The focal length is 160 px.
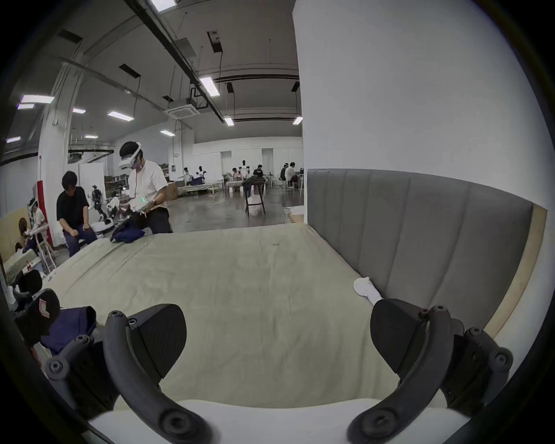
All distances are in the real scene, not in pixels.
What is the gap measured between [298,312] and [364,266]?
28.5 centimetres

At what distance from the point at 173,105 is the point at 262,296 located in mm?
6214

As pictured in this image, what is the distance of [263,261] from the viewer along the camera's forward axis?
69.2 cm

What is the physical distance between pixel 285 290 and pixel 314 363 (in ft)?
0.862

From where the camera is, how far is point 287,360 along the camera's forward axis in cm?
27.7

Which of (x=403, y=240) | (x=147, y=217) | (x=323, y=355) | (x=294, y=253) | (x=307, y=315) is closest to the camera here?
(x=323, y=355)

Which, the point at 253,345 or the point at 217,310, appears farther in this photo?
the point at 217,310

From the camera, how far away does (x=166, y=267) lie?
2.045 ft

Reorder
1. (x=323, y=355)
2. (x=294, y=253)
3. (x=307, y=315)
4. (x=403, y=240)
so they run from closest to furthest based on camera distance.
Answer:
(x=323, y=355) < (x=403, y=240) < (x=307, y=315) < (x=294, y=253)

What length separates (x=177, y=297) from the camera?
453 millimetres

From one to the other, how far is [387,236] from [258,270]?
18.55 inches

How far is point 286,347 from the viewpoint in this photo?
31.0cm

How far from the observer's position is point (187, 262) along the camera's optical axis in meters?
0.677

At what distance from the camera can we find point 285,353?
295 mm

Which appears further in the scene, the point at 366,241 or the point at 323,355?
the point at 366,241

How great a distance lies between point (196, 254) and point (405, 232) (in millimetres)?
847

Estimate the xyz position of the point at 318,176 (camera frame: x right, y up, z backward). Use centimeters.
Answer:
(22.7, 25.6, -88.3)

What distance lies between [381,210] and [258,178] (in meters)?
2.972

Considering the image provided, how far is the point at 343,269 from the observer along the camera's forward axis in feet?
1.971

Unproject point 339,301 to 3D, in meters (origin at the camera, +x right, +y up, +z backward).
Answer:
(0.188, -0.240, -0.444)

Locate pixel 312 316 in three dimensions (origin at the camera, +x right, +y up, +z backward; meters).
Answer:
(0.094, -0.257, -0.397)

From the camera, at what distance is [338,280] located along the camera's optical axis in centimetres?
53.8

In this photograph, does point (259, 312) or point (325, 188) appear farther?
point (325, 188)
